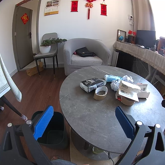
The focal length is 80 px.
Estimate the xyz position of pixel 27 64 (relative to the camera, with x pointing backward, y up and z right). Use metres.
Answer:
(-2.065, 0.594, -1.827)

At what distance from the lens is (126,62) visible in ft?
4.878

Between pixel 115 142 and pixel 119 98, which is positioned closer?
pixel 115 142

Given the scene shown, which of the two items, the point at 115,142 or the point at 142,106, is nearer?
the point at 115,142

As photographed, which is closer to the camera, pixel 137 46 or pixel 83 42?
pixel 137 46

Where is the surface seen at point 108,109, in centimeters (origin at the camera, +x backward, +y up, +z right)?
(-20.2, -7.6, 7.3)

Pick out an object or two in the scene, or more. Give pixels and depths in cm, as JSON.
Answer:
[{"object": "black plastic bin", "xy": [53, 130], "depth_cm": 56.9}, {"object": "torn white cardboard box", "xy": [128, 91], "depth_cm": 21.9}, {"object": "grey fabric armchair", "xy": [86, 55], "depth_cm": 124.0}]

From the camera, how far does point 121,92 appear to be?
211 mm

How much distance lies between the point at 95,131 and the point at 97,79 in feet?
0.625

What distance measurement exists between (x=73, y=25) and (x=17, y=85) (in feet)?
5.353

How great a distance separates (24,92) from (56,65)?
3.187 ft

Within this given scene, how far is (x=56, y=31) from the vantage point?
131.3cm

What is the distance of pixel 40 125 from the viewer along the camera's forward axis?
0.066 meters

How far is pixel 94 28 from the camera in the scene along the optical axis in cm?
134.5

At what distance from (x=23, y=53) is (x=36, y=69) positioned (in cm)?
107.9

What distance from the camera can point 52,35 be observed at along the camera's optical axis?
4.294 feet

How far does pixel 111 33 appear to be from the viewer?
1.400 metres

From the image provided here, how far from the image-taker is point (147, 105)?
0.201 m
